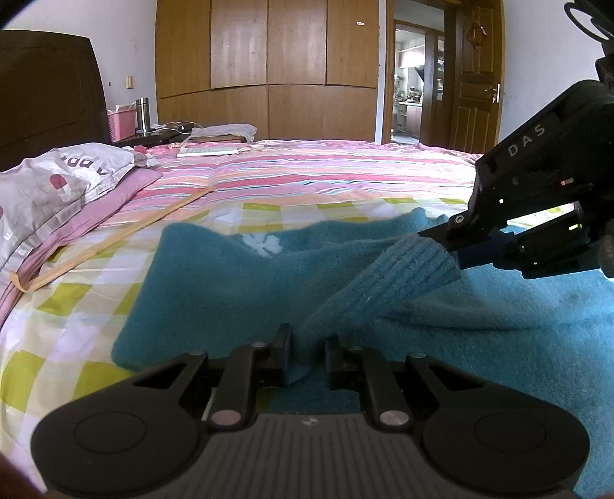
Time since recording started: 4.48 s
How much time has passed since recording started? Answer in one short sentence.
4.48 seconds have passed since recording started.

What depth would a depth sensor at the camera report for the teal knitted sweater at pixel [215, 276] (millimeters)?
194 millimetres.

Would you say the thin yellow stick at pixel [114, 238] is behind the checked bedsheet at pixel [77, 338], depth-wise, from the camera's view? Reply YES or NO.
YES.

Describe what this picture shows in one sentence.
Two black grippers are working with a soft teal garment laid on a bed with a checked sheet, with a wooden wardrobe and an open door in the background.

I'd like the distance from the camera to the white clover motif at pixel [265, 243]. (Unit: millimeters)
283 millimetres.

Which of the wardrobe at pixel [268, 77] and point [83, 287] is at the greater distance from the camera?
The wardrobe at pixel [268, 77].

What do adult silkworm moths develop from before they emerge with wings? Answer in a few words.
Pupae inside silk cocoons

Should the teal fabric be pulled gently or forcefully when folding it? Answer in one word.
Gently

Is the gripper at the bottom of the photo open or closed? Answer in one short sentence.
It is partly open, with a gap between its two fingers.

